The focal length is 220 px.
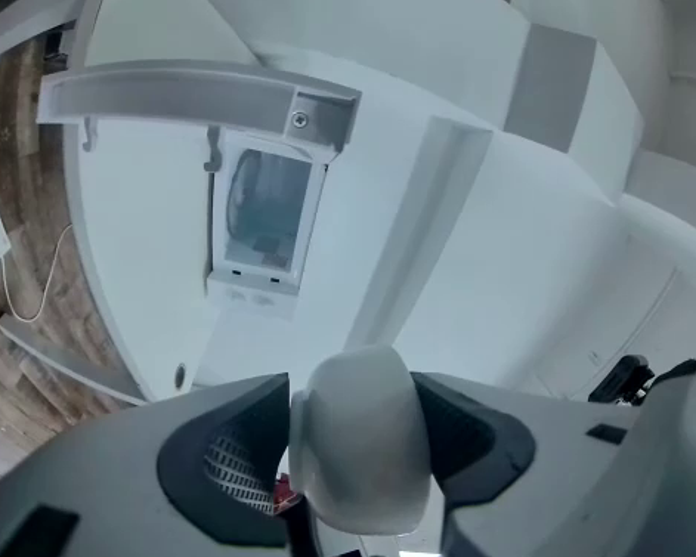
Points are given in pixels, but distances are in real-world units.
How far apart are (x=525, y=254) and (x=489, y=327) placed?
43.7 centimetres

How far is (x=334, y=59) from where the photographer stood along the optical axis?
0.373 metres

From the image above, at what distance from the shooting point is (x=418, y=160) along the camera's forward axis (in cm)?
69.1

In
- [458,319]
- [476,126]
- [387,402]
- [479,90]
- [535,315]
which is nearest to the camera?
[387,402]

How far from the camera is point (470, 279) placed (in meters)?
0.834

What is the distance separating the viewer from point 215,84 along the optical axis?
3.01 inches

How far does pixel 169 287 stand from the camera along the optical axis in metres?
0.345

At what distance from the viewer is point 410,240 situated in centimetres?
87.5

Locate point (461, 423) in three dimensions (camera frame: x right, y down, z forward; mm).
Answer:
(39, 51, 66)

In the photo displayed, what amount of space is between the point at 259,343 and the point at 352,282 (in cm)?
60.8

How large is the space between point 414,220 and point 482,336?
2.507 ft

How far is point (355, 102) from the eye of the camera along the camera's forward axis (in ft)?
0.293

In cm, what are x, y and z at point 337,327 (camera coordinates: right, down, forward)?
(-5.3, 24.7, 112.0)

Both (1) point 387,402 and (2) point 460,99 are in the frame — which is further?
(2) point 460,99

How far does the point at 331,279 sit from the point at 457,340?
2.340 ft

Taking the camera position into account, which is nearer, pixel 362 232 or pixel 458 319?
pixel 362 232

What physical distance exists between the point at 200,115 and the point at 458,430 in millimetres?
178

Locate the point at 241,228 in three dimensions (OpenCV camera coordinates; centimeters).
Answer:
(-27.4, -12.6, 53.3)

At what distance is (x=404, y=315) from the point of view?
94.3cm

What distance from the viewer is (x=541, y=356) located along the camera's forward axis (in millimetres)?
1416

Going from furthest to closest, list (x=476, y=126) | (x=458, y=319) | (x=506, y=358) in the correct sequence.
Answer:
(x=506, y=358) > (x=458, y=319) > (x=476, y=126)

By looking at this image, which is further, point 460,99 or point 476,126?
point 476,126

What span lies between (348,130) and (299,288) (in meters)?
0.508
